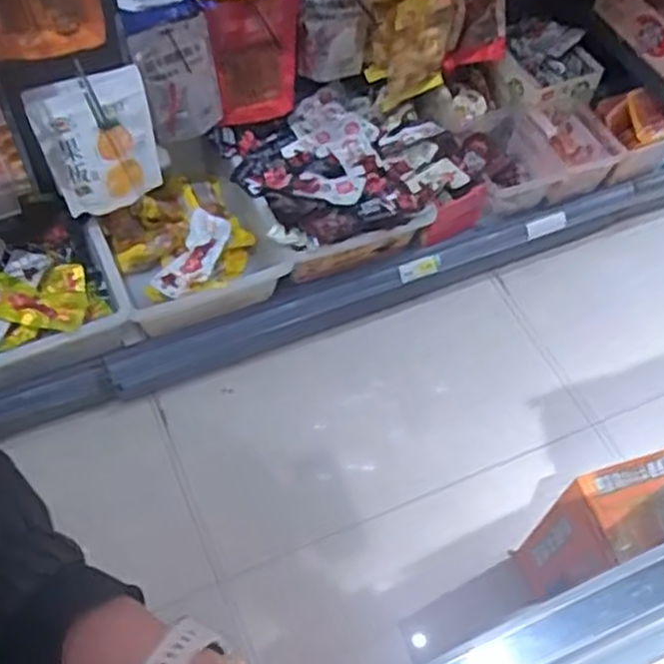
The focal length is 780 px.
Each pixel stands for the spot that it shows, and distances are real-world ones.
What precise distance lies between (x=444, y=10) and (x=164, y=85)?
0.506m

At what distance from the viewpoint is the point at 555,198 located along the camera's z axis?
156.5cm

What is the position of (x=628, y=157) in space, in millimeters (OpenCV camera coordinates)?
(594, -350, 1585)

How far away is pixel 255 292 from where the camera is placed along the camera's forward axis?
1393mm

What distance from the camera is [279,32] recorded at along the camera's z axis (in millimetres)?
1457

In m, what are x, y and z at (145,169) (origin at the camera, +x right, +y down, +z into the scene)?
(-0.313, -0.272, 1.297)

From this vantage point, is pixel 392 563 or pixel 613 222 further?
pixel 613 222

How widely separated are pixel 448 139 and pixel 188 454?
0.776m

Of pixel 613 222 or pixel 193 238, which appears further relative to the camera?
pixel 613 222

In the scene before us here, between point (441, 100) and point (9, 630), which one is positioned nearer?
point (9, 630)

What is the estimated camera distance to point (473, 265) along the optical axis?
160.8 centimetres

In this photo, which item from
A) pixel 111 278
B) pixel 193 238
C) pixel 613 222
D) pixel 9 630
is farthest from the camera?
pixel 613 222

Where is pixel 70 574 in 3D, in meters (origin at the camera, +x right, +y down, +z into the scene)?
(-0.114, 0.105, 0.331)

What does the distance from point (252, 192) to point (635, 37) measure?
2.560 feet

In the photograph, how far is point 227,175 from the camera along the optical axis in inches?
60.59

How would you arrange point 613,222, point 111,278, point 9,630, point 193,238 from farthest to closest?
1. point 613,222
2. point 193,238
3. point 111,278
4. point 9,630

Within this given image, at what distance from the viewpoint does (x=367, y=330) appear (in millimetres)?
1598

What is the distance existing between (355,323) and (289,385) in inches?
7.67

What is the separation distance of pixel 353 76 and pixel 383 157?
6.64 inches

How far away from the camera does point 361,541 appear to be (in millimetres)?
1379

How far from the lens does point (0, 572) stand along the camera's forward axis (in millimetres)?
319

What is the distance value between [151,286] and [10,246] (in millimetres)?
256

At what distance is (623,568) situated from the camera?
53.1cm
